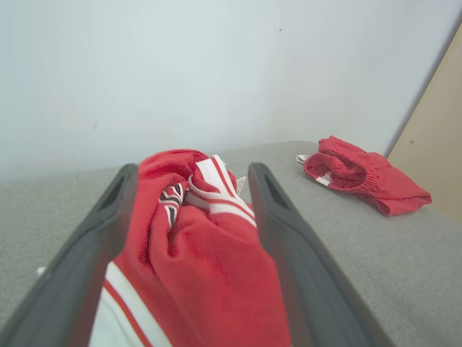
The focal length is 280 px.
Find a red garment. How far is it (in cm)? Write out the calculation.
Position in the image: (363, 181)
Endpoints: (316, 153), (425, 205)
Size in the image = √((425 − 316)² + (205 − 153)²) = 121 px
Actual size ≈ 18.7 cm
Distance from the camera = focal length × actual size / size in the image = 280 × 18.7 / 121 = 43.3 cm
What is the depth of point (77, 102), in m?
0.46
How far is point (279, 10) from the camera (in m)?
0.59
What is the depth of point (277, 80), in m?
0.68
